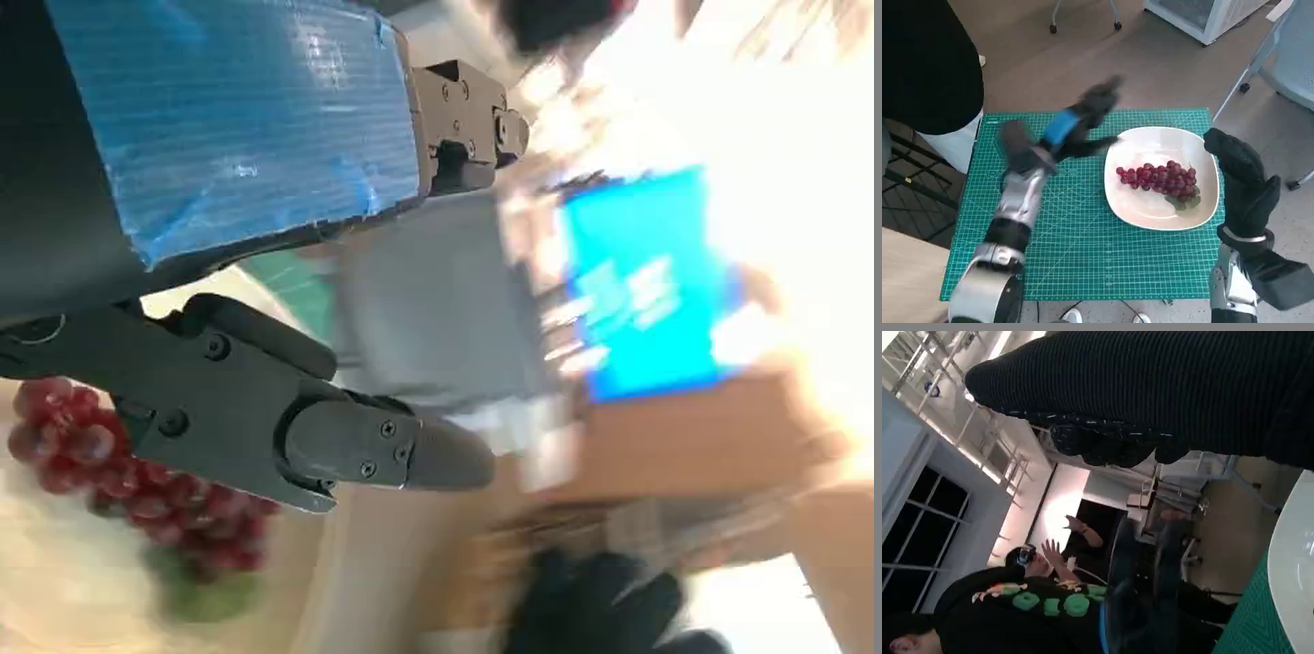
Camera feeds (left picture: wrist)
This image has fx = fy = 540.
how far the grapes seen at <123, 478> from pixel <158, 562>
A rough figure will do. Answer in a sentence.

The actual distance between the grapes seen at <123, 478> and pixel <158, 562> is close to 7 centimetres.

Tell me the distance from the viewpoint to the plate seen at <83, 599>. A rough figure will do. Answer in a sentence.

Looking through the camera, the plate seen at <83, 599> is about 24 centimetres away.

Which of the grapes seen at <123, 478> and pixel <321, 589> is the camera farther from? Answer in a sentence.

Of the two, the grapes seen at <123, 478> and pixel <321, 589>, the farther is pixel <321, 589>.

